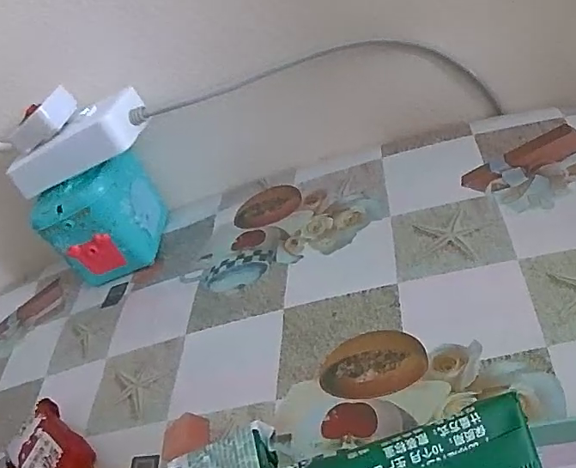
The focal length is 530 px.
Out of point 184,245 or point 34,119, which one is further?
point 184,245

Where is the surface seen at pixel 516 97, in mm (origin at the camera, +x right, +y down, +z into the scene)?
(166, -112, 369)

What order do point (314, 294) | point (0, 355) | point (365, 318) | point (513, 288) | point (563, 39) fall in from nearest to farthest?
point (513, 288) → point (365, 318) → point (314, 294) → point (563, 39) → point (0, 355)

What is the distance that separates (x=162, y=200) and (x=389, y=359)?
26.7 centimetres

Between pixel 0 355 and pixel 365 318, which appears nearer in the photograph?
pixel 365 318

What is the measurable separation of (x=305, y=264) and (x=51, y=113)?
0.211m

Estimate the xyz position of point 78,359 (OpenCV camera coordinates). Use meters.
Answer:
(-0.153, 0.081, 0.353)

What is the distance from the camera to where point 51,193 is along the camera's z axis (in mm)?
375

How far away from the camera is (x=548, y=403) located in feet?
0.628

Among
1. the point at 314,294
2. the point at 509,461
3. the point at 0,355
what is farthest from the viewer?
the point at 0,355

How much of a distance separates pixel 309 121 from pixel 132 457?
0.265 meters

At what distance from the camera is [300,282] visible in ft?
1.026

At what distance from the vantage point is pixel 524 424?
93mm

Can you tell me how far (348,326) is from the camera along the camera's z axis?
271 millimetres

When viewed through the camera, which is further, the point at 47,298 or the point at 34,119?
the point at 47,298

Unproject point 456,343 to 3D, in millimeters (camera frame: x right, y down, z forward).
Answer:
(79, 50, 236)

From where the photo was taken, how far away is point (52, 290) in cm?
44.8

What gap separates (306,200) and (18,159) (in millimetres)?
226

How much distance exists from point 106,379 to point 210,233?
0.134 meters

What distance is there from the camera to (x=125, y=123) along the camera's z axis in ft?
1.132

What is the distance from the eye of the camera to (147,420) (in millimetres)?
279

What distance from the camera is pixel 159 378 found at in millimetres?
301

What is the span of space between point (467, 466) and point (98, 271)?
1.195 feet
